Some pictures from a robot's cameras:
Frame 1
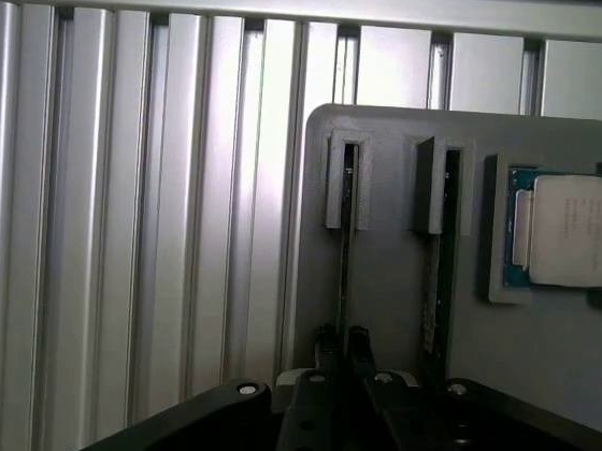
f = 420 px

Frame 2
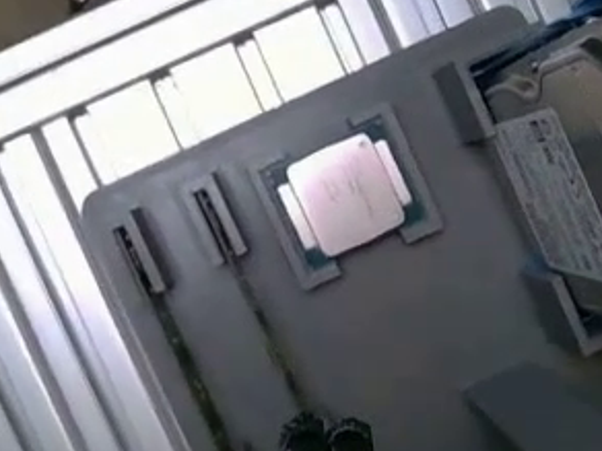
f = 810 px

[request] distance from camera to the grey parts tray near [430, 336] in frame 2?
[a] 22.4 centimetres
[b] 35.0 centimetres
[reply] b
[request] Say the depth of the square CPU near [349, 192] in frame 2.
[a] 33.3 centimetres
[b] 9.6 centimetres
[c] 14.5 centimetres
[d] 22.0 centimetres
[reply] a
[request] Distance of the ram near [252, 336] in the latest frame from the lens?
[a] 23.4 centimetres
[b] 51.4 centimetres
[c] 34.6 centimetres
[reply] c
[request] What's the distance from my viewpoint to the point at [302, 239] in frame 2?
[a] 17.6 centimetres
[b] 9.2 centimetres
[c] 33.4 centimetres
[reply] c
